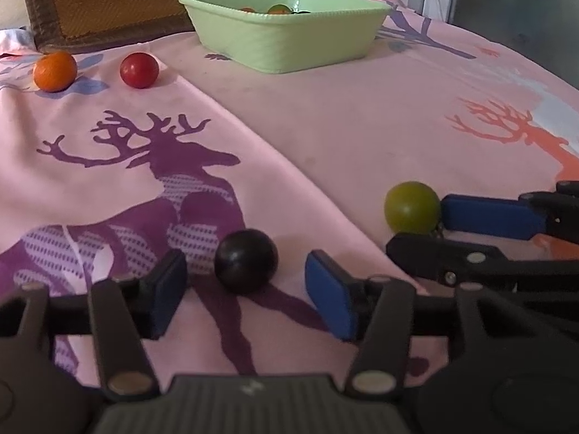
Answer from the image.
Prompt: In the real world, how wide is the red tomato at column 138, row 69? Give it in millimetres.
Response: Approximately 31 millimetres.

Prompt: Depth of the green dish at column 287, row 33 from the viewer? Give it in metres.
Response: Approximately 0.308 metres.

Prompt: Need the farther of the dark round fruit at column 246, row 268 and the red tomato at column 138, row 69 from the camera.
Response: The red tomato.

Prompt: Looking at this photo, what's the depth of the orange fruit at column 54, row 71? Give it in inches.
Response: Approximately 11.7 inches.

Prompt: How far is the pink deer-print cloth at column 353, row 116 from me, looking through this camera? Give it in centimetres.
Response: Approximately 28.1 centimetres.

